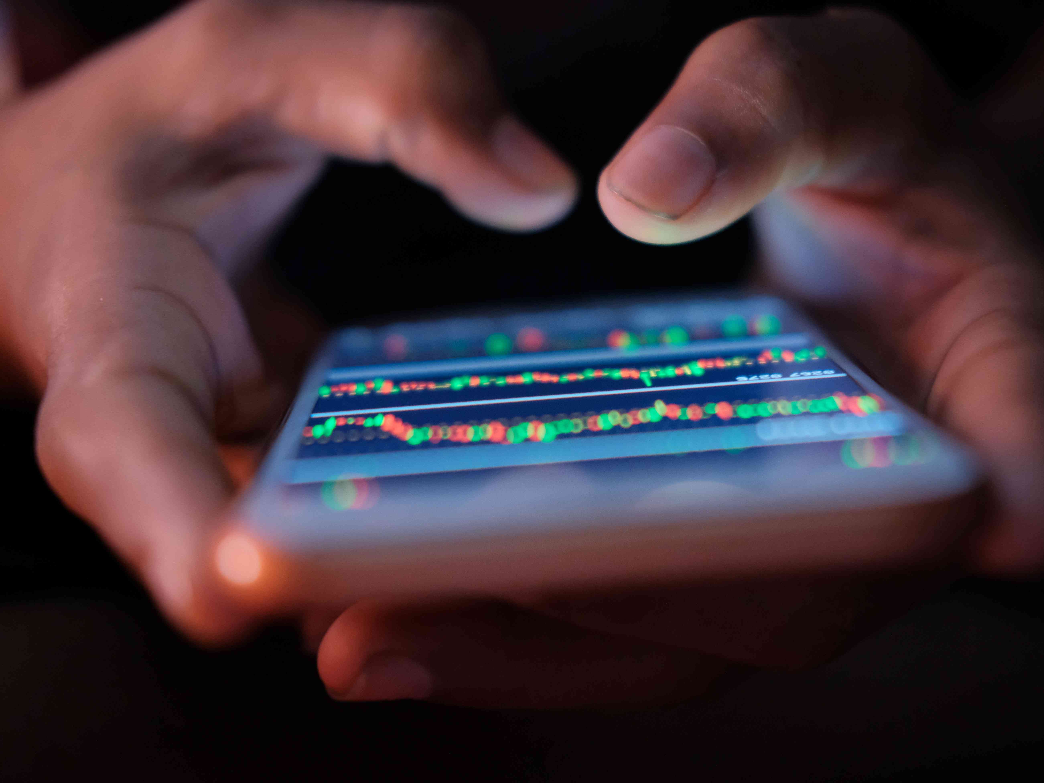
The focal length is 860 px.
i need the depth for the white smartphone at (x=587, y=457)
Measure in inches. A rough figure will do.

3 inches

